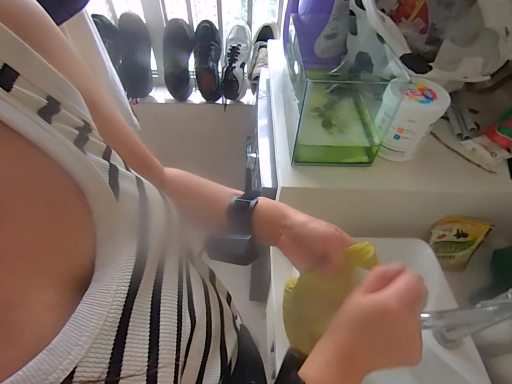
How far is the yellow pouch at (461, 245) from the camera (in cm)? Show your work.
Edge pixels: (475, 219), (442, 268)
True span parallel to the image plane: about 14.6 cm
Span in the image = sqrt((475 - 442)^2 + (268 - 219)^2) = 59 px
Focal length: about 290 px
Depth = focal length * true span / span in the image = 290 * 14.6 / 59 = 71.8 cm
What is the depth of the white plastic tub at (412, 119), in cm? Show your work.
Edge pixels: (412, 77), (412, 157)
True span parallel to the image plane: about 17.7 cm
Span in the image = 157 - 77 = 80 px
Depth = focal length * true span / span in the image = 290 * 17.7 / 80 = 64.2 cm
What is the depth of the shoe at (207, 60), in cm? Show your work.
Edge pixels: (207, 19), (207, 101)
True span parallel to the image plane: about 33.3 cm
Span in the image = 101 - 19 = 82 px
Depth = focal length * true span / span in the image = 290 * 33.3 / 82 = 117.8 cm
